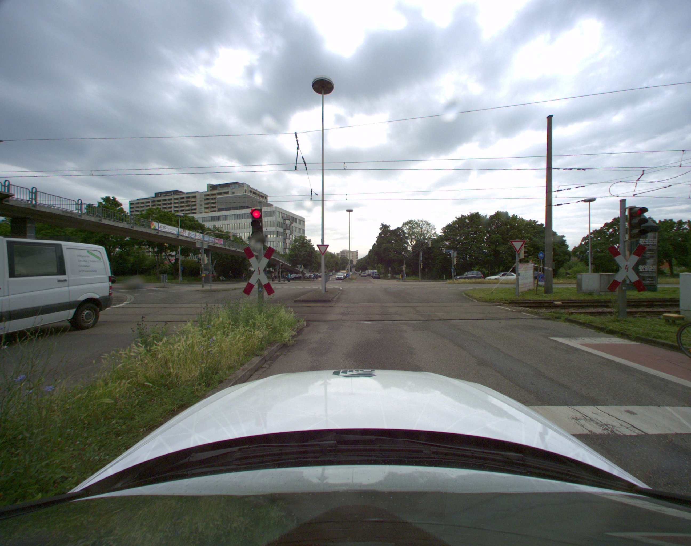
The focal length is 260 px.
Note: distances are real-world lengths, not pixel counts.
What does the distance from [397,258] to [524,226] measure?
88.0ft

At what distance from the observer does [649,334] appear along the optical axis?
18.5ft

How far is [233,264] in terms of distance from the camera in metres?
58.3

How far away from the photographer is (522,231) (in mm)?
51883

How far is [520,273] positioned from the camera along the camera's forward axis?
16.1 meters

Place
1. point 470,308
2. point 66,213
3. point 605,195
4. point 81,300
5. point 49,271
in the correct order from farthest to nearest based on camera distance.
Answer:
point 66,213, point 605,195, point 470,308, point 81,300, point 49,271

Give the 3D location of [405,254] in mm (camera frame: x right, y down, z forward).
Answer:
(13844, -4215, 65389)

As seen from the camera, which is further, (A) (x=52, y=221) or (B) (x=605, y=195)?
(A) (x=52, y=221)

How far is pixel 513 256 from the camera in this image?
50687mm

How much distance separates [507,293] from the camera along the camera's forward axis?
15.8 meters

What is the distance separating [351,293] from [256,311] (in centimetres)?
1191

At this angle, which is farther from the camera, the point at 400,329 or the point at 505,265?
the point at 505,265

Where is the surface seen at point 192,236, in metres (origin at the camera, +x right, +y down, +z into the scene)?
(-19.69, -4.32, 32.17)

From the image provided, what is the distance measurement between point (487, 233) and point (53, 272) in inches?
2257

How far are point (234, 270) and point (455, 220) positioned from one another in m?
52.2

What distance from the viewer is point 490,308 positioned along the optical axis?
1083cm

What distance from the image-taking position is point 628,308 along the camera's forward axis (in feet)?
38.4

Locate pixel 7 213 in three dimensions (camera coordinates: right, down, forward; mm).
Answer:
(-21934, -3658, 16560)

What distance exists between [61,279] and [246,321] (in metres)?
5.00

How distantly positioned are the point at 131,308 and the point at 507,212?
60695 millimetres

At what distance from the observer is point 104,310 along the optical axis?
7.63m

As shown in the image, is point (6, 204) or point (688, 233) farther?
point (688, 233)

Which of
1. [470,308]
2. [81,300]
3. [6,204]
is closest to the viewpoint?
[81,300]
